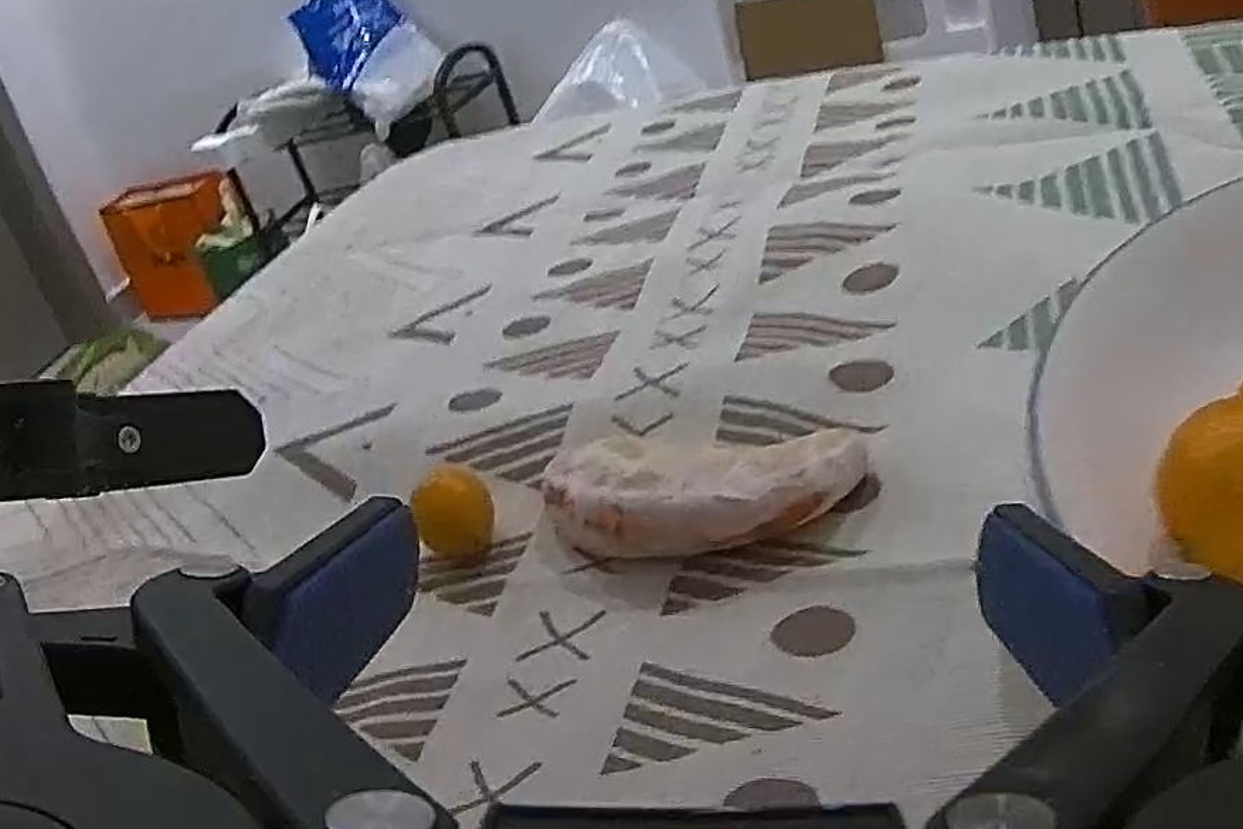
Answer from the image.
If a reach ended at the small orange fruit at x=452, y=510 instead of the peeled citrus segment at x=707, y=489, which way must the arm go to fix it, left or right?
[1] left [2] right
2
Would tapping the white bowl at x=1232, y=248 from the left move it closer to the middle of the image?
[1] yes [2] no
2
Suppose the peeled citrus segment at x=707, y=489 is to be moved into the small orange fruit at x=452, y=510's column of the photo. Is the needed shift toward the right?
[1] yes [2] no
2
